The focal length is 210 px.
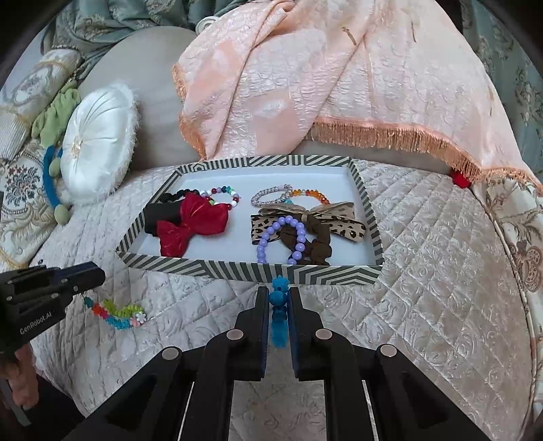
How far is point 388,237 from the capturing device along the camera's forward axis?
0.240 m

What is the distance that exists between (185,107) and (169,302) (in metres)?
0.405

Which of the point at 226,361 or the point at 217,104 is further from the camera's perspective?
the point at 217,104

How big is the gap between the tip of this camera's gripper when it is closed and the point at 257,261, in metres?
0.104

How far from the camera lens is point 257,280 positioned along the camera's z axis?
0.213 metres

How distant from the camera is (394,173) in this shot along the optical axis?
34.7 cm

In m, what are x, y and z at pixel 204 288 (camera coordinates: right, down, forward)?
(-0.076, 0.053, 0.220)

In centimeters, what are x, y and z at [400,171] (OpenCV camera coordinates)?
(26.0, -14.3, 35.5)

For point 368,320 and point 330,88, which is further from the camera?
point 330,88

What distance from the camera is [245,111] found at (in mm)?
379

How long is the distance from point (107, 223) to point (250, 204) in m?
0.332

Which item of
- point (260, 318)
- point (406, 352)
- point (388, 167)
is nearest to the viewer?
point (260, 318)

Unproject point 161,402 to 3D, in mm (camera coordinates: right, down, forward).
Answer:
(-33, 47, 41)

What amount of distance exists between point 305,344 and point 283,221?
179 millimetres

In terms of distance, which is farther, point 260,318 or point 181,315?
point 181,315

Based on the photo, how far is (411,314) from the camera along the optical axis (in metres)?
0.167

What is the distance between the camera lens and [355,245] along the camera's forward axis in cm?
23.5

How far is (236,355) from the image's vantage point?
6.9 centimetres

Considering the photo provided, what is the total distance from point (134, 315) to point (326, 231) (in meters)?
0.246

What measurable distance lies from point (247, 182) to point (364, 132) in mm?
244

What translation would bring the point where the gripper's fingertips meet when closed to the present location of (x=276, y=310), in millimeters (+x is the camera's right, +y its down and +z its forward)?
(1, 5, -9)

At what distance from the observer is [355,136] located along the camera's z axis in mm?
345

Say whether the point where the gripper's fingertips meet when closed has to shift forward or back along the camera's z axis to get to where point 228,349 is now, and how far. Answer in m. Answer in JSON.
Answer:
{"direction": "back", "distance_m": 0.062}

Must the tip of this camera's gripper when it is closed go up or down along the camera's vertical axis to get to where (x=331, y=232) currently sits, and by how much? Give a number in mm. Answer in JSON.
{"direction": "up", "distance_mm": 47}

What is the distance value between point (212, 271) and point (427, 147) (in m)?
0.448

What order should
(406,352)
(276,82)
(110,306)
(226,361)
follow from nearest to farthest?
(226,361), (406,352), (110,306), (276,82)

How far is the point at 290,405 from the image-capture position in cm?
12.8
